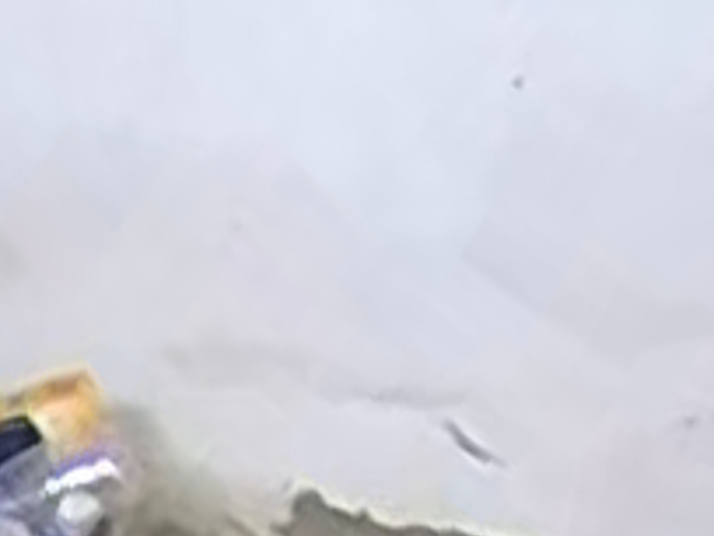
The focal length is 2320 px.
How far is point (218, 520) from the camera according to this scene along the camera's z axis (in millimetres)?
1897

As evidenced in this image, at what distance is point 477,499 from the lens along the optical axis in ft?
6.10

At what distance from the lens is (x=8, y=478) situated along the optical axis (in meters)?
1.65

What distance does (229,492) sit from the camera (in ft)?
6.36

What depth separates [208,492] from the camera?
1.91 m

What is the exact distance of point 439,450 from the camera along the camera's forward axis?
1841mm
